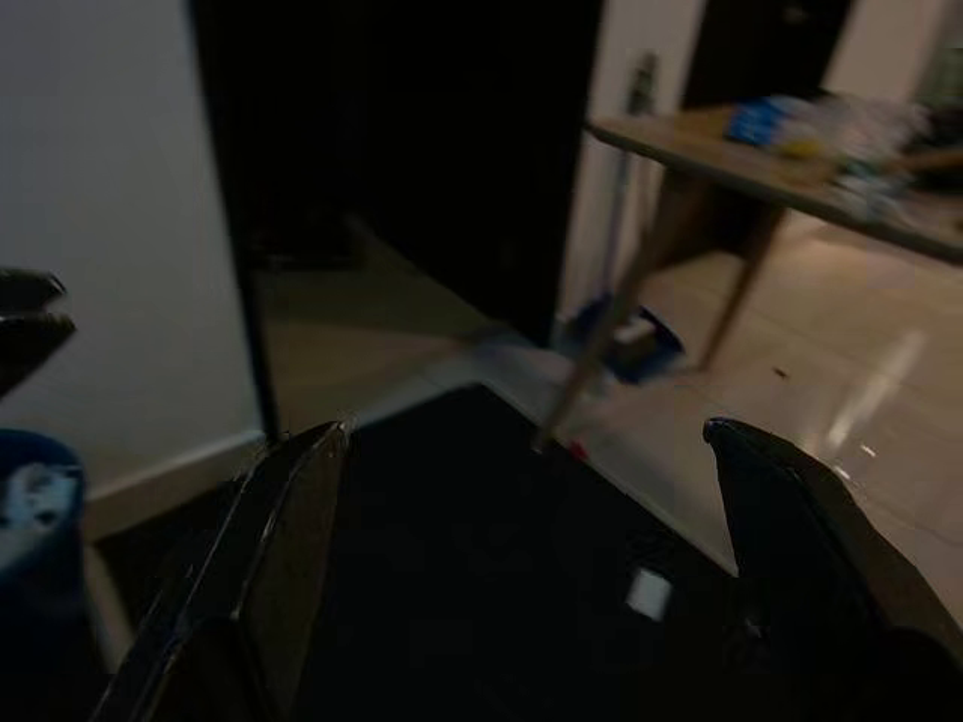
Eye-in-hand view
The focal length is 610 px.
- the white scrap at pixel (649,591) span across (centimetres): 6.5
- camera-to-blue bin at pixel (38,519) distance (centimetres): 80.5
